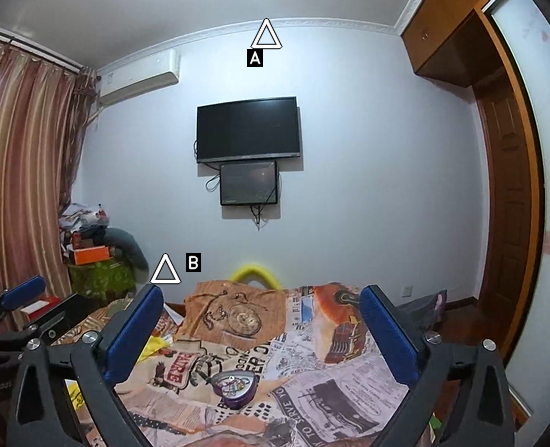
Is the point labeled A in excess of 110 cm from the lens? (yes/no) Yes
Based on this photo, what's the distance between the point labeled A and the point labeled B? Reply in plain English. Straight-line distance, the point labeled A to the point labeled B: 215 cm.
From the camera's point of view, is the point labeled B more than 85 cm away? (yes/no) Yes
